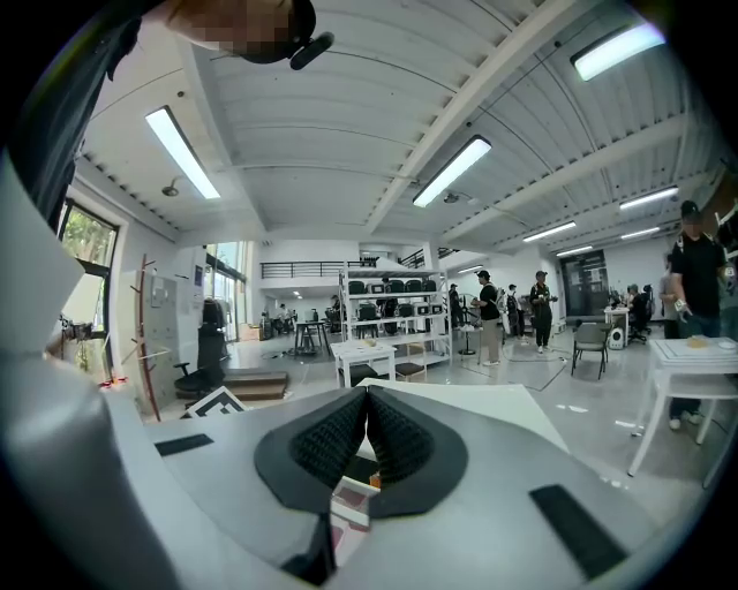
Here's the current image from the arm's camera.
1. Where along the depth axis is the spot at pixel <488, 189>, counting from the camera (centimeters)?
216.7 cm
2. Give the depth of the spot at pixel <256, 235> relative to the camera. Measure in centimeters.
267.9 cm
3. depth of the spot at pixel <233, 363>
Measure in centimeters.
284.2 cm
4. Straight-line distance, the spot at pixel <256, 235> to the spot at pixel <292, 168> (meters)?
1.537 m
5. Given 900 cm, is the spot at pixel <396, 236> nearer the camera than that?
yes
